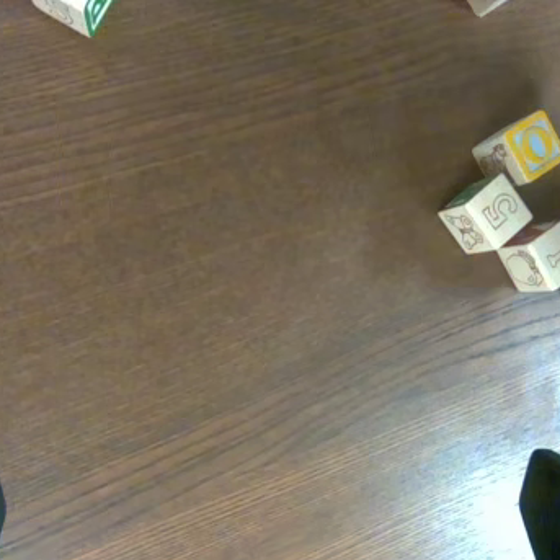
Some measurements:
Straight-line range from the fingertips to the yellow-faced cube near 523,152: 26.2 centimetres.
Straight-line range from the fingertips to the pale tan block near 487,214: 23.4 centimetres.
